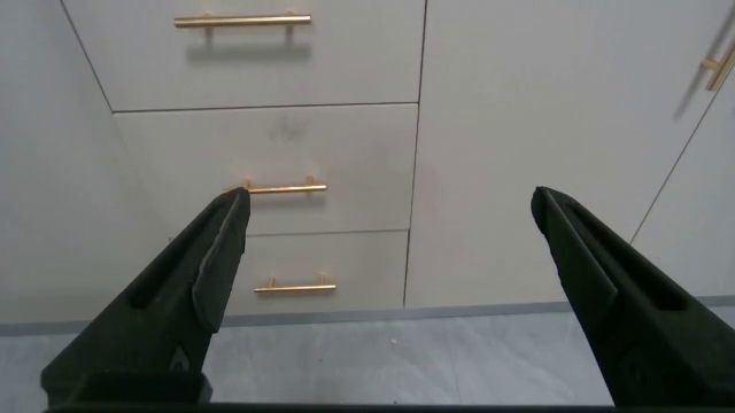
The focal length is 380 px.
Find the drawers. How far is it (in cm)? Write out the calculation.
Position in the image: (270, 69)
Edges: (90, 55), (417, 55)
Apparent size = 417 - 90 = 327 px
Real size ≈ 39.9 cm
Distance from the camera = focal length · real size / apparent size = 380 · 39.9 / 327 = 46.4 cm
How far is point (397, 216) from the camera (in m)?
0.637
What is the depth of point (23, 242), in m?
0.631
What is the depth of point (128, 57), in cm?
45.1
